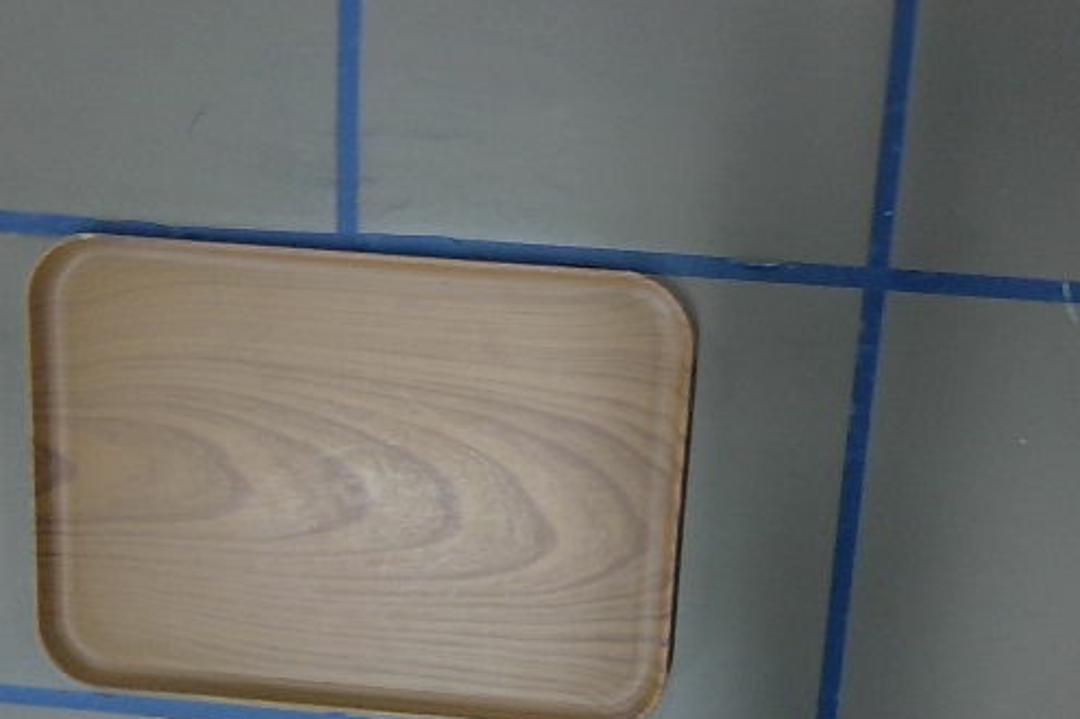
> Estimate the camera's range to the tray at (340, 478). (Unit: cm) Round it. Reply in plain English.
In this image, the depth of the tray at (340, 478) is roughly 48 centimetres.
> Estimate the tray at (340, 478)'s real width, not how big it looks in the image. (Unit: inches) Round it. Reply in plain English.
The tray at (340, 478) measures 12 inches across.
